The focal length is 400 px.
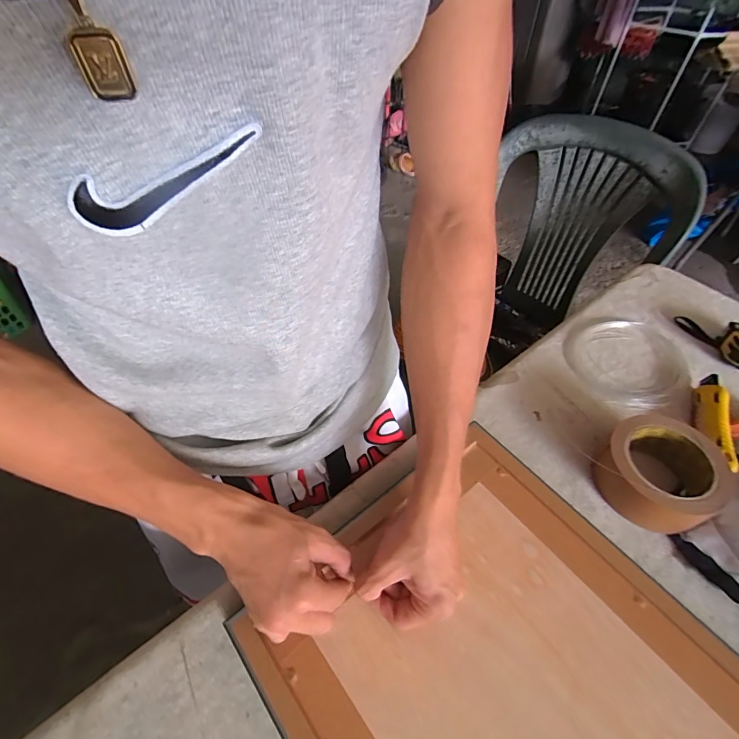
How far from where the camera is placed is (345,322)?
1.088ft

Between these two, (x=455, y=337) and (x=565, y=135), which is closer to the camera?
(x=455, y=337)

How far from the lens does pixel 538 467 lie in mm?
448

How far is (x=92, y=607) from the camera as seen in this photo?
102.8 cm

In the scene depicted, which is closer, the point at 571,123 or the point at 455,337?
the point at 455,337

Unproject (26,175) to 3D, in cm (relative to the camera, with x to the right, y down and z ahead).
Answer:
(-12.2, -6.9, 14.4)

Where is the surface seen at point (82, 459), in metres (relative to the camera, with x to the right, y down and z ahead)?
(-0.193, 0.061, 0.272)

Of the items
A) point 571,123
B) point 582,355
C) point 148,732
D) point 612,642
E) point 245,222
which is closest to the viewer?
point 245,222

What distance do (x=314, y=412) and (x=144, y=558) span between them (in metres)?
1.04

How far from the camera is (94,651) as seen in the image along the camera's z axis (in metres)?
0.97

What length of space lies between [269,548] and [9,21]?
0.943 feet

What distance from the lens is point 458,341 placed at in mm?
309

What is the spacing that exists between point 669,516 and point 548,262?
2.789 feet

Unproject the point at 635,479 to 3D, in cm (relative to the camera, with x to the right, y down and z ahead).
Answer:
(25.4, 10.5, 38.6)

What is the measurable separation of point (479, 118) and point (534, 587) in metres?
0.37

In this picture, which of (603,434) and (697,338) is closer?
(603,434)

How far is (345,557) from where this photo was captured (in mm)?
326

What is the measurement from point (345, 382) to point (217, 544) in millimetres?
161

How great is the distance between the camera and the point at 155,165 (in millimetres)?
156

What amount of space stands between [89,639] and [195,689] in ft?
3.12

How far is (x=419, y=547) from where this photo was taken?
1.001ft

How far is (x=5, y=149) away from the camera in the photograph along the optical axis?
13.6 centimetres

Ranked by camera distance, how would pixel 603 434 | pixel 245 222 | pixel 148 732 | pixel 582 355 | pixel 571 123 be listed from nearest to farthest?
pixel 245 222, pixel 148 732, pixel 603 434, pixel 582 355, pixel 571 123
